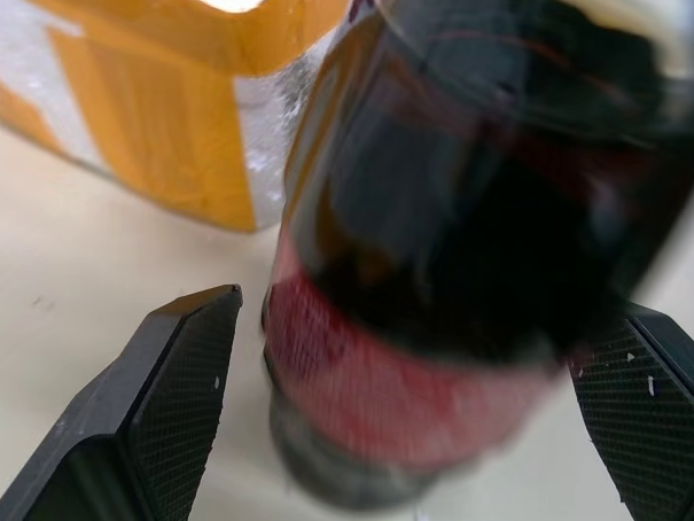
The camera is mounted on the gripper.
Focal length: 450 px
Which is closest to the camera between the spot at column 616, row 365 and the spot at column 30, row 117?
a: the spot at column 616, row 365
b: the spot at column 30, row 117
a
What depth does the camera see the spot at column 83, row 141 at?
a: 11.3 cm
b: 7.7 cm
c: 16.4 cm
c
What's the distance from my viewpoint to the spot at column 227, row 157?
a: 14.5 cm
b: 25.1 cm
a
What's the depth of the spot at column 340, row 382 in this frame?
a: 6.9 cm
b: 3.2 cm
a
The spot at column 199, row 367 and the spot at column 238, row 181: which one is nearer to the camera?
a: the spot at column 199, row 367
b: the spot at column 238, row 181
a
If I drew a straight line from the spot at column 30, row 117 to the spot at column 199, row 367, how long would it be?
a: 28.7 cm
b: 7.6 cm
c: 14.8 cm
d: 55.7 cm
c
